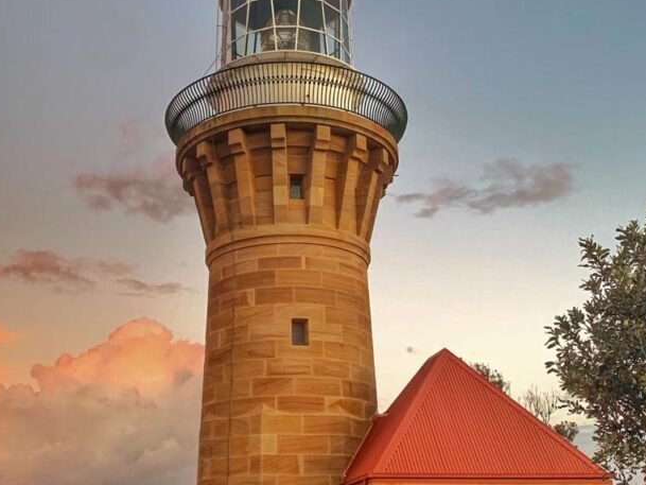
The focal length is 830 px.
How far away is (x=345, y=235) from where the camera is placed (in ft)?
82.3

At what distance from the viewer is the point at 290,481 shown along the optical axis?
21.9 m

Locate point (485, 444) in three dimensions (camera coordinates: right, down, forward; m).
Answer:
(3.96, 4.94, 20.37)

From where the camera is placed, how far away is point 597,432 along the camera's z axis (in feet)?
47.8

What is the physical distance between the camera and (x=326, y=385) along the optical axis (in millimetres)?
23233

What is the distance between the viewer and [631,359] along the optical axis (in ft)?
47.1

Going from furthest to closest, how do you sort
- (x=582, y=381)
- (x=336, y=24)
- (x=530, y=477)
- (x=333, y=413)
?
(x=336, y=24) → (x=333, y=413) → (x=530, y=477) → (x=582, y=381)

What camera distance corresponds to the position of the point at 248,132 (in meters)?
24.7

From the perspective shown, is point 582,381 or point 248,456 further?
point 248,456

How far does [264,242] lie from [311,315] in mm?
2564

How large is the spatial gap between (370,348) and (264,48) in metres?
10.00

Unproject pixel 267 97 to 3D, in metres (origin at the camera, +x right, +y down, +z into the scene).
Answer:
(-1.64, -4.29, 24.71)

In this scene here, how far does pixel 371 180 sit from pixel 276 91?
4.04 m

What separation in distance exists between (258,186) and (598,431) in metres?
13.2

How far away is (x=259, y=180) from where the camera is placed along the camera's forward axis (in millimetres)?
24859

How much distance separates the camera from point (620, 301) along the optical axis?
48.4ft

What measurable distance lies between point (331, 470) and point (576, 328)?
31.4ft

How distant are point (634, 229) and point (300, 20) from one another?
1471 cm

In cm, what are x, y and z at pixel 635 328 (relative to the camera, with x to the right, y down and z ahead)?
(530, 147, 1436)

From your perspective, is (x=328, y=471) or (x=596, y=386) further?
(x=328, y=471)

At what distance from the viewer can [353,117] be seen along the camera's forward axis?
81.9 feet

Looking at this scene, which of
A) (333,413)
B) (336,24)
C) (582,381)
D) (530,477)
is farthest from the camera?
(336,24)

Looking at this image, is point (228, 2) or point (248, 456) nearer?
point (248, 456)
